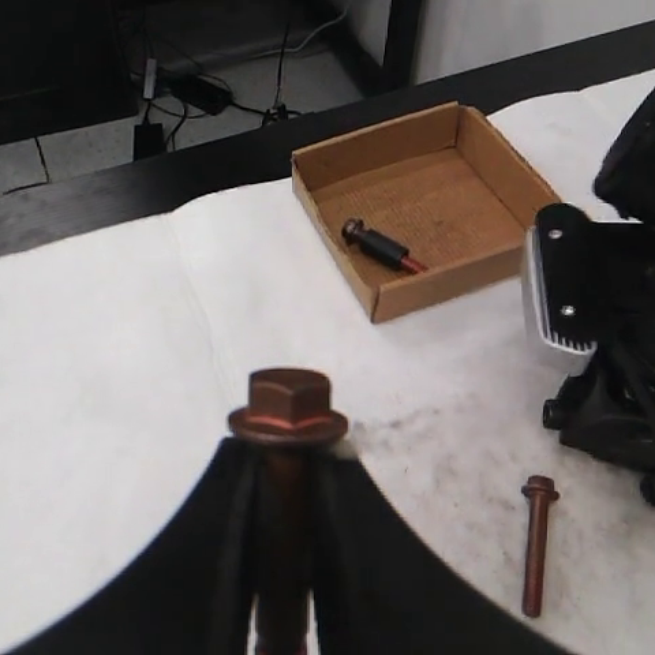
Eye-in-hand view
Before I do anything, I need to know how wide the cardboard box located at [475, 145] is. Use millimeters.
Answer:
171
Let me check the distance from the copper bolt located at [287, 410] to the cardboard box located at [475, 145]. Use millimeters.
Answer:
505
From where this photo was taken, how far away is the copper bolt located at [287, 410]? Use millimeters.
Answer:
108
